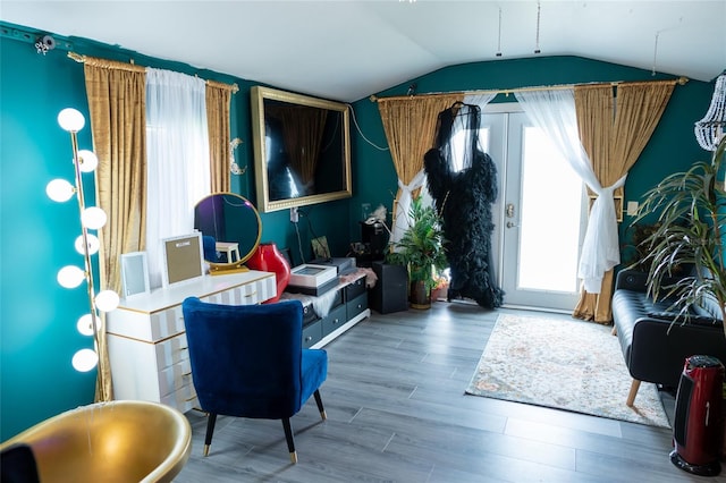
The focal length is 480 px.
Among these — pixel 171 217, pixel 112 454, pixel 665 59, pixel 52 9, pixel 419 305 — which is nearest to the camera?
pixel 112 454

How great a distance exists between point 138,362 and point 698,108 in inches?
182

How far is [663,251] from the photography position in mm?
2381

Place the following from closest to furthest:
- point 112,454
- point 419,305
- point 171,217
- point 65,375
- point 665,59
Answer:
point 112,454, point 65,375, point 171,217, point 665,59, point 419,305

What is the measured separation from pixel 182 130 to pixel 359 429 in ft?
7.03

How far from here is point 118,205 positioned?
104 inches

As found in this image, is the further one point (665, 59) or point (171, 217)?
point (665, 59)

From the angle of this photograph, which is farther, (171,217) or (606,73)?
(606,73)

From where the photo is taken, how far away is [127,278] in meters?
2.66

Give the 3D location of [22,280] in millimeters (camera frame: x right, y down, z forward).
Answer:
(-1628, 187, 2287)

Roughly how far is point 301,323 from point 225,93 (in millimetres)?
1952

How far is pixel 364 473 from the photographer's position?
233 cm

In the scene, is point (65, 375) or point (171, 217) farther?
point (171, 217)

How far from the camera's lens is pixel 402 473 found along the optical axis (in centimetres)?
232

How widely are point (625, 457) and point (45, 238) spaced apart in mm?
3104

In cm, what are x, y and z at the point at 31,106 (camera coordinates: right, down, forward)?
(-158, -65, 229)

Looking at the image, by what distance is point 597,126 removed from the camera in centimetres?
427

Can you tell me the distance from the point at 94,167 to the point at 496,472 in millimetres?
2456

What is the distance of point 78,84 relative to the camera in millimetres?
2500

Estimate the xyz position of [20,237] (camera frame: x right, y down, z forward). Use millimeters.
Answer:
(-1621, -19, 2270)

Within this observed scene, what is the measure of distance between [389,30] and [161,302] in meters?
2.43

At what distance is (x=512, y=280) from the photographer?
195 inches

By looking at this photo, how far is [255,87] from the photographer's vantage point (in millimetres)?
3680
